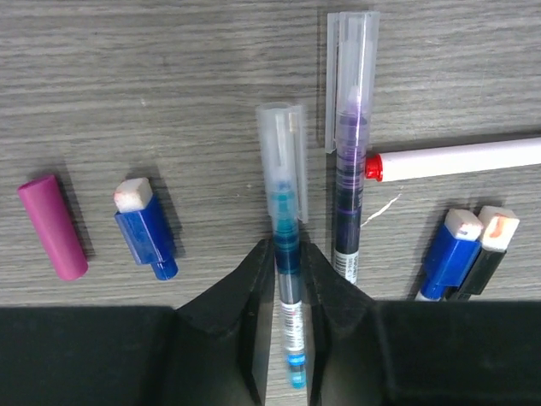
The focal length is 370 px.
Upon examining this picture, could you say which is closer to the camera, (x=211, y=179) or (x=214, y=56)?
(x=214, y=56)

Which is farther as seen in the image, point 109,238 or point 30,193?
point 109,238

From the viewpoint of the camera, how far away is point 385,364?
1.23 inches

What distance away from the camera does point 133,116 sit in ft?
0.408

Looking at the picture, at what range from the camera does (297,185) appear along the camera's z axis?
128 mm

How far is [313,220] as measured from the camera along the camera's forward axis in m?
0.144

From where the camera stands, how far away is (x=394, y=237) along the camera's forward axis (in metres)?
0.148

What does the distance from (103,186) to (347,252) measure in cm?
9.3

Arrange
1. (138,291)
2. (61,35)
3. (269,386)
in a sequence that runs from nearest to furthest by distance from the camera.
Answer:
(61,35) < (138,291) < (269,386)

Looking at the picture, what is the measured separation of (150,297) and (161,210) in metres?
0.046

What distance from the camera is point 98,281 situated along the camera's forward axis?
0.159 metres

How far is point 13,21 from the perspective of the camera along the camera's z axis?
0.111 metres

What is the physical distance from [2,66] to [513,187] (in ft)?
0.591

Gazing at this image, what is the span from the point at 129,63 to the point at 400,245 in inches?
4.72

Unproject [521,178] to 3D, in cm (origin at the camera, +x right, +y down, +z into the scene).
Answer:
(9.6, -0.9, 13.5)

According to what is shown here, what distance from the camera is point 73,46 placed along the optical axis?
0.373 feet

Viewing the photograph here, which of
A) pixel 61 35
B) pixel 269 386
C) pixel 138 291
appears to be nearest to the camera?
pixel 61 35

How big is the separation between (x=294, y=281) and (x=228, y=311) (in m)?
0.071

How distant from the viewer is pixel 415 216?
0.470 feet

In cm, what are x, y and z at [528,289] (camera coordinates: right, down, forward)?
(12.0, 4.0, 16.3)

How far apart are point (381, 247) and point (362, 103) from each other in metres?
0.065

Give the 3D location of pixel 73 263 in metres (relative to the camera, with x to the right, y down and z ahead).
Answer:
(-0.074, 0.023, 0.143)

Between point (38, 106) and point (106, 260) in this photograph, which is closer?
point (38, 106)
